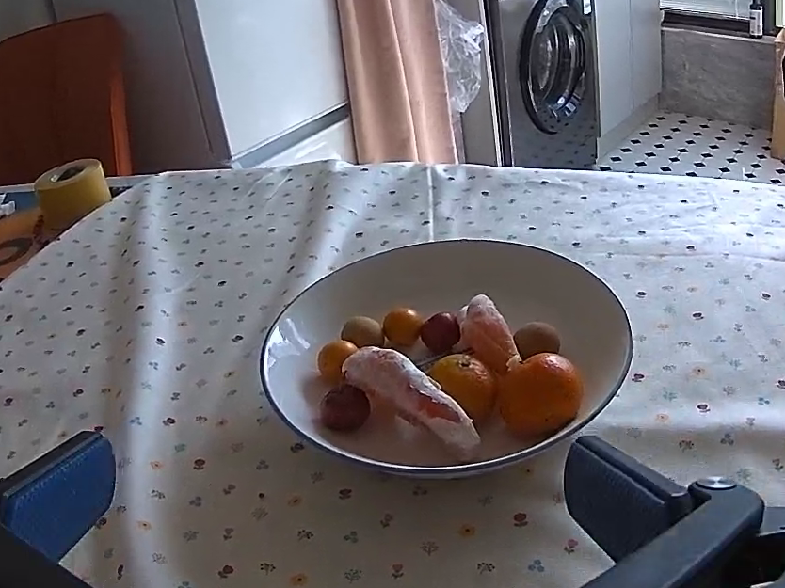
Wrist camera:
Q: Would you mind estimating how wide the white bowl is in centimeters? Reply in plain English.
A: The white bowl: about 20.5 cm.
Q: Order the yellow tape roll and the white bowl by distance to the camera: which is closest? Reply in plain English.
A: It looks like the white bowl is nearer.
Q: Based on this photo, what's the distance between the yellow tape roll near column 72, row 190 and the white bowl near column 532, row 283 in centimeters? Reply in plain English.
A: Best guess: 50.5 cm.
